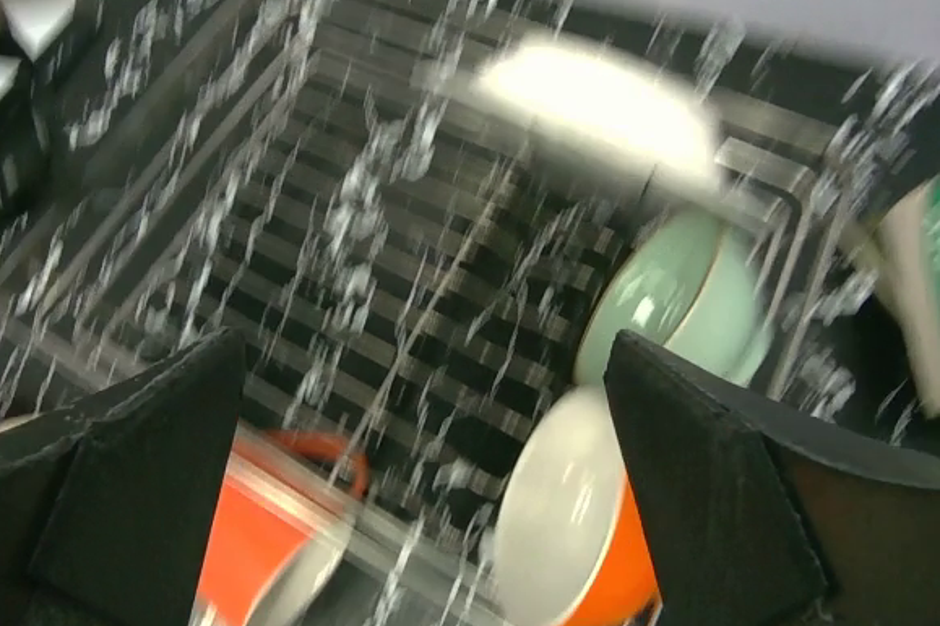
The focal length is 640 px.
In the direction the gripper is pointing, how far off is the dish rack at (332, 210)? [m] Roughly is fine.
~0.27m.
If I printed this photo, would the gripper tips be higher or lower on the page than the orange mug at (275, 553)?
Higher.
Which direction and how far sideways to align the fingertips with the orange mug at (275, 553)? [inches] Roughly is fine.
3in to the left.
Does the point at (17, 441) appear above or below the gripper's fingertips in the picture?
Below.
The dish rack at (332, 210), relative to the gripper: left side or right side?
Left.
